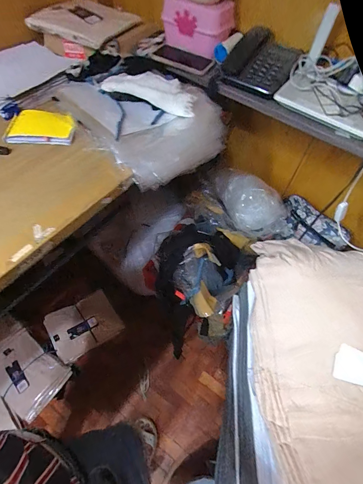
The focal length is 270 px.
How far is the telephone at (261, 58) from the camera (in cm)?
65.7
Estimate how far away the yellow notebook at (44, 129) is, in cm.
63.6
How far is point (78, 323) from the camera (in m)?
1.14
